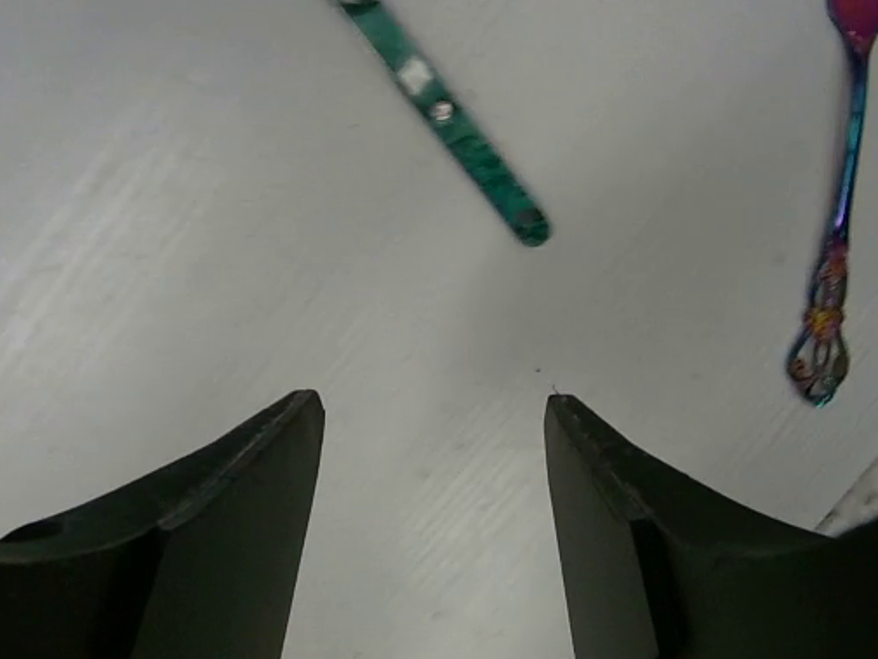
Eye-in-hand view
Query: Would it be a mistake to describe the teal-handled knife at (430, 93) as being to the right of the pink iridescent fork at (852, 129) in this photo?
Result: Yes.
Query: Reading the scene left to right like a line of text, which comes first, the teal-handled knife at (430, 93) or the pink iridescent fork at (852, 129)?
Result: The teal-handled knife.
